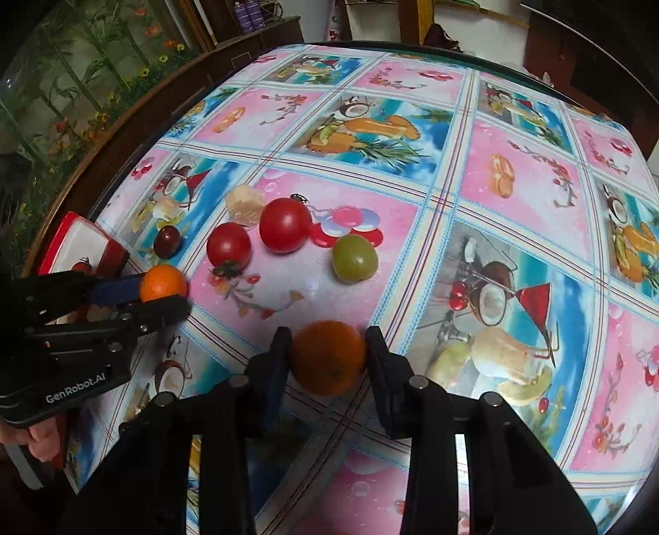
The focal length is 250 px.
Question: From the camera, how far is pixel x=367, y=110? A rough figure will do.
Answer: 21cm

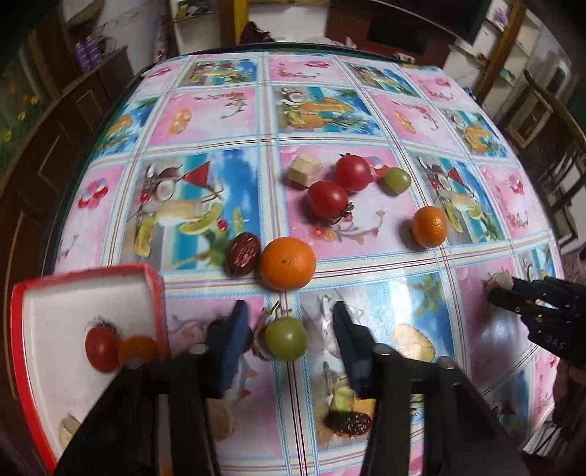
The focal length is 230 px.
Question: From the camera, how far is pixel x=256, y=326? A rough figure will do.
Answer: 14cm

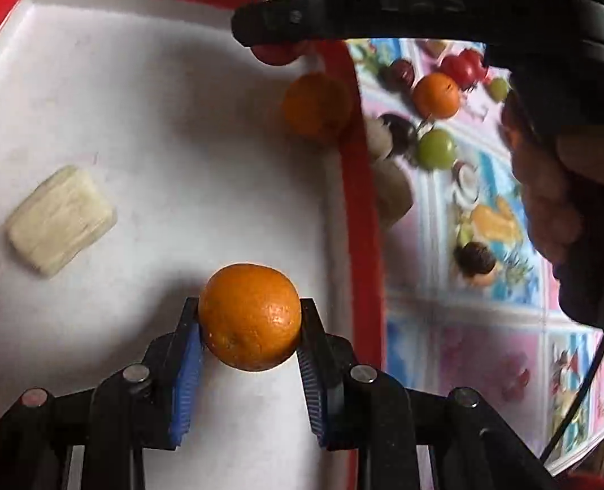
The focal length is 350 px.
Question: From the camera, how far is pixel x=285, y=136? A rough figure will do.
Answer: 17cm

